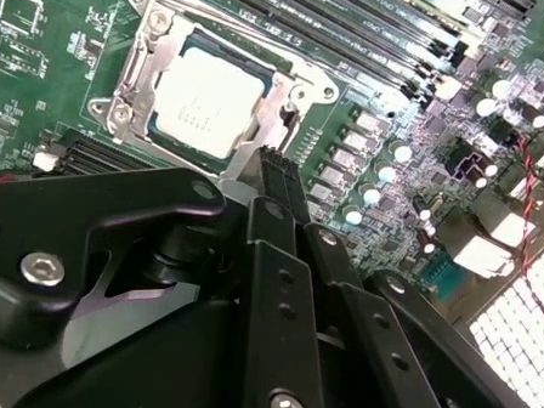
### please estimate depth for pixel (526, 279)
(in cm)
Approximately 23.3 centimeters.

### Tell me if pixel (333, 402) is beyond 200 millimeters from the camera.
No.

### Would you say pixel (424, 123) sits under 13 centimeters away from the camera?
No.

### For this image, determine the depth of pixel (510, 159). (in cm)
Approximately 24.6 centimeters.

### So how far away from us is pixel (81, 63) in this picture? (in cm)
Approximately 21.6 centimeters.

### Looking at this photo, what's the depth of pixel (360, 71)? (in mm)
Approximately 221 millimeters.

